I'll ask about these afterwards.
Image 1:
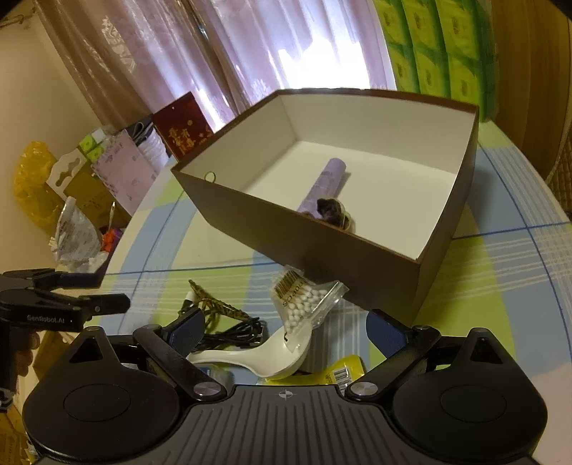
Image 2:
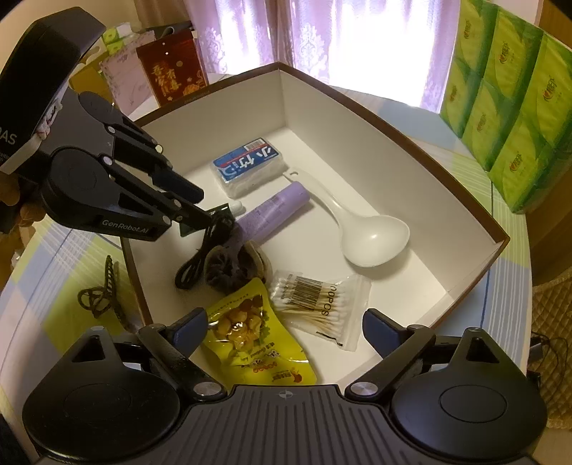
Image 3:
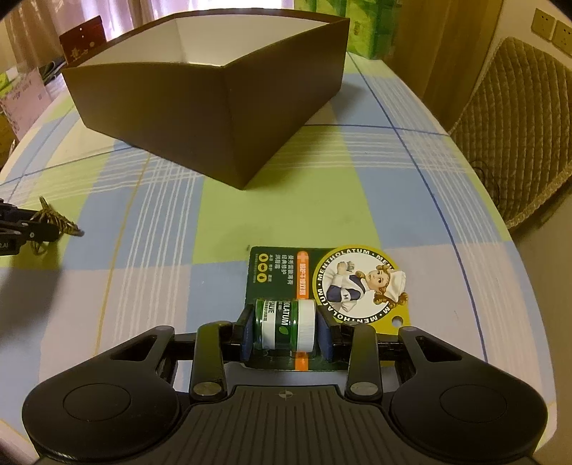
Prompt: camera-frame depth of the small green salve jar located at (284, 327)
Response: 12.1 centimeters

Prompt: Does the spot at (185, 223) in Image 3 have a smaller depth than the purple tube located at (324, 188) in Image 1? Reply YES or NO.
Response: YES

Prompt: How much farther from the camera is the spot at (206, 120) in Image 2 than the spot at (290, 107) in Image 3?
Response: 7.5 centimeters

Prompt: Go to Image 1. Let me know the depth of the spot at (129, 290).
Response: 39.5 centimeters

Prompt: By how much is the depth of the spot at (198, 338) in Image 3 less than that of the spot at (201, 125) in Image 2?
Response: 23.2 centimeters

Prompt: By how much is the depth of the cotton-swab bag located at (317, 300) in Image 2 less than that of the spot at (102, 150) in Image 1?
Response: 88.4 centimeters

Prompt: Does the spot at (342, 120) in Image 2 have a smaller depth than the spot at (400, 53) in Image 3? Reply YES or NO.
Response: YES

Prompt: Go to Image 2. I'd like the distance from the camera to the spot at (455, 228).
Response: 19.4 centimeters

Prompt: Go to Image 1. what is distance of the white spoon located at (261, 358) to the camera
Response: 24.3 centimeters

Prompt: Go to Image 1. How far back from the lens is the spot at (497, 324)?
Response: 18.9 centimeters

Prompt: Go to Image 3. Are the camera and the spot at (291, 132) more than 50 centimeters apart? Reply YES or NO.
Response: NO

